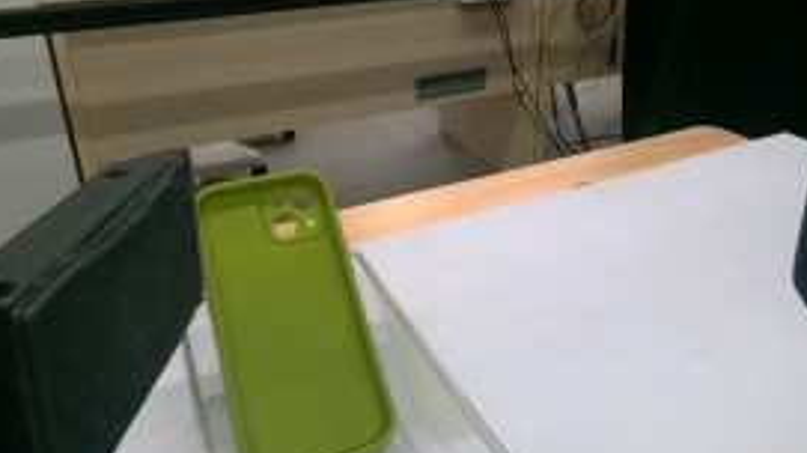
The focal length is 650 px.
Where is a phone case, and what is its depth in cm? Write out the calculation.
Pixel: (293, 323)
Opposite edges: (218, 343), (362, 307)
Span in pixels = sqrt((362 - 218)^2 + (343 - 307)^2) = 148 px
True span ≈ 7.3 cm
Distance = focal length * true span / span in pixels = 650 * 7.3 / 148 = 32.1 cm
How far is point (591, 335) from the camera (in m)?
0.40
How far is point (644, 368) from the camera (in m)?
0.38
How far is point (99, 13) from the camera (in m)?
1.01
